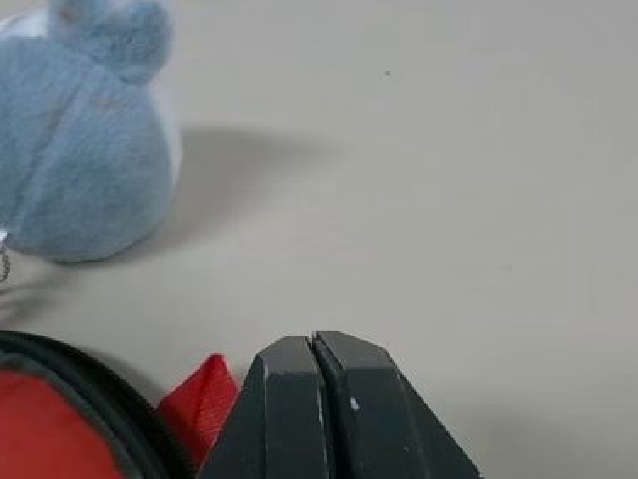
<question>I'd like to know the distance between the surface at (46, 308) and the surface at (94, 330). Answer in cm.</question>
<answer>2.0 centimeters.</answer>
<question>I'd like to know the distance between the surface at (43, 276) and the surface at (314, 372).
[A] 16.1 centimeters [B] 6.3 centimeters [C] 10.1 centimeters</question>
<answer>[A]</answer>
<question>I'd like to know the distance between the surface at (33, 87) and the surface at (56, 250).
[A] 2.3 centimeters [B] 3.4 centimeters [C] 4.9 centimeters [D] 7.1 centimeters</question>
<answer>[C]</answer>
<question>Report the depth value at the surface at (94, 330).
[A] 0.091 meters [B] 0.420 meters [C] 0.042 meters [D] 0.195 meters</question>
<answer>[D]</answer>
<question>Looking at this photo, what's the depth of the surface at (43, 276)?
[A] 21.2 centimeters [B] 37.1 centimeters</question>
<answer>[A]</answer>
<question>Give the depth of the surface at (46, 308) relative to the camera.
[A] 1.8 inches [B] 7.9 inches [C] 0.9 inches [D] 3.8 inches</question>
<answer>[B]</answer>
